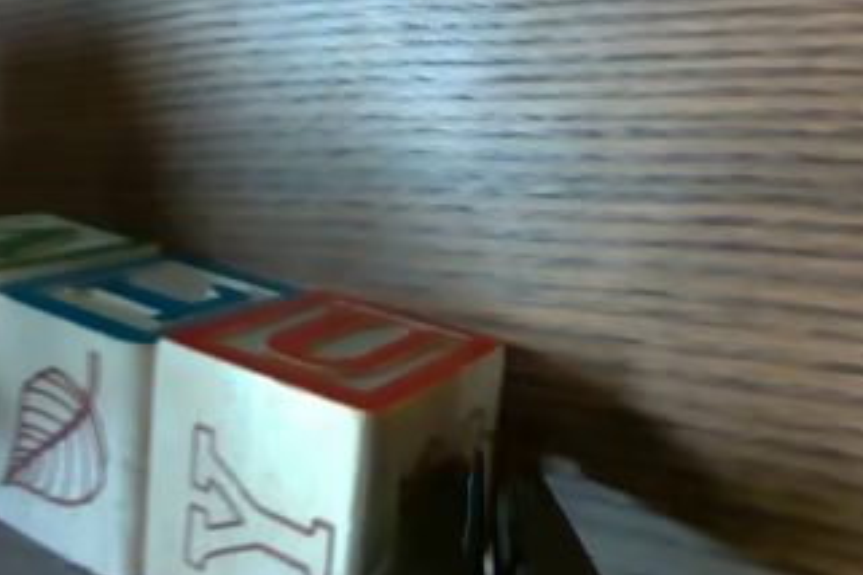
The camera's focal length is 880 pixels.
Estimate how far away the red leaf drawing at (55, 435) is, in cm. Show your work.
Physical span ≈ 1.6 cm
Endpoints: (55, 369), (55, 501)
Span in pixels = 501 - 369 = 132 px
Distance = focal length * physical span / span in pixels = 880 * 1.6 / 132 = 10.7 cm
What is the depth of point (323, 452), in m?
0.09
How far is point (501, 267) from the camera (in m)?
0.11
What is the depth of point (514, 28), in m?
0.10
